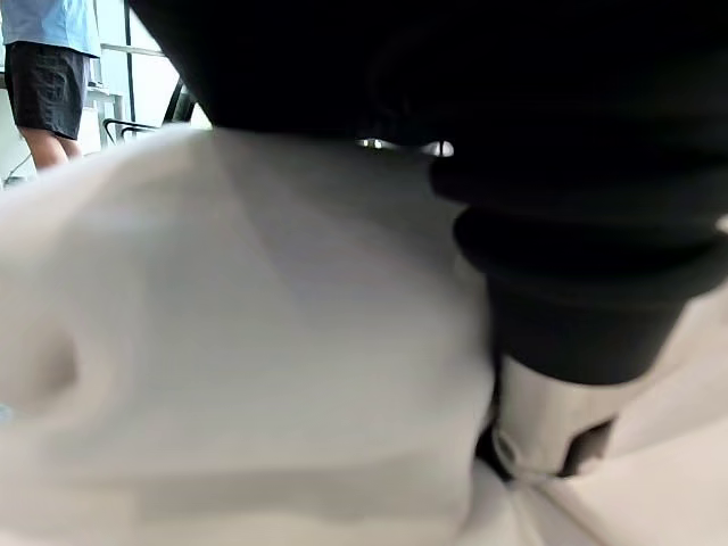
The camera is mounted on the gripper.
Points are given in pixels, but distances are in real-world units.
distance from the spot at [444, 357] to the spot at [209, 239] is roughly 5.8cm
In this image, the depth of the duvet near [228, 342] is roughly 7.2cm.
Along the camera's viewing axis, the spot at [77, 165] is 7.9cm out.
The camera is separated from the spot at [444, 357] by 7.3cm.
